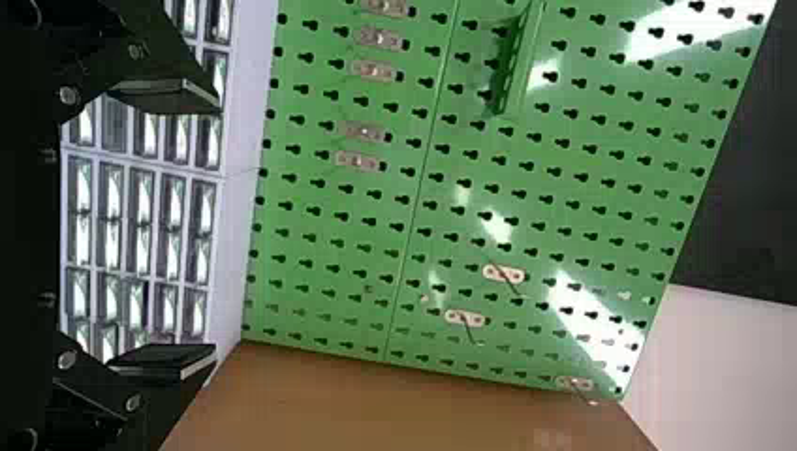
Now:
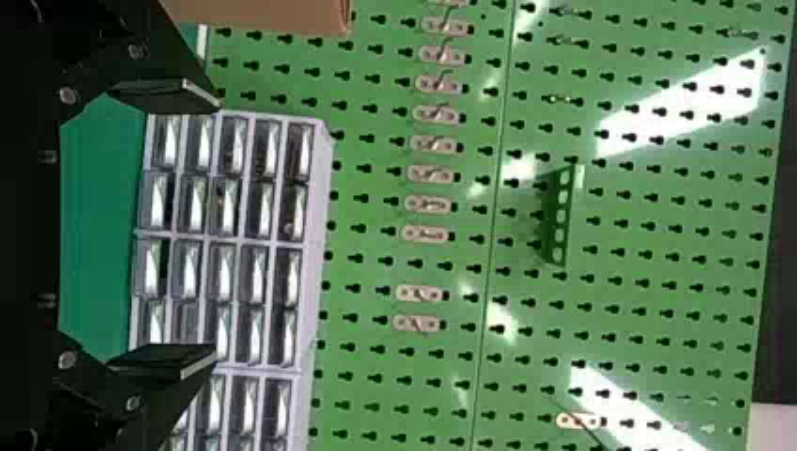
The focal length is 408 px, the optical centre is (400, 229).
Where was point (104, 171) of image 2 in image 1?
out of view
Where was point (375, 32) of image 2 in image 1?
out of view
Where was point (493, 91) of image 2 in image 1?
out of view
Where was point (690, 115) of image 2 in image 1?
out of view
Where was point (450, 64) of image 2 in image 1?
out of view
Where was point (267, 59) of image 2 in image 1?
out of view
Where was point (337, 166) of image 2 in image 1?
out of view
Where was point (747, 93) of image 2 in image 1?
out of view
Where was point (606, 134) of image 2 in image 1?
out of view
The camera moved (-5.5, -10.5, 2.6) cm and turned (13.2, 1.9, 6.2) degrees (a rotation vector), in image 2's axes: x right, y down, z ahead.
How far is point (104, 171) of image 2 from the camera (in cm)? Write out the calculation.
Same point in image 1: out of view, so can't triangulate
Depth by eye ≈ 49.8 cm
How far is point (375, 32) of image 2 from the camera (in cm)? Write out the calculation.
Same point in image 1: out of view, so can't triangulate
Depth by eye ≈ 75.0 cm
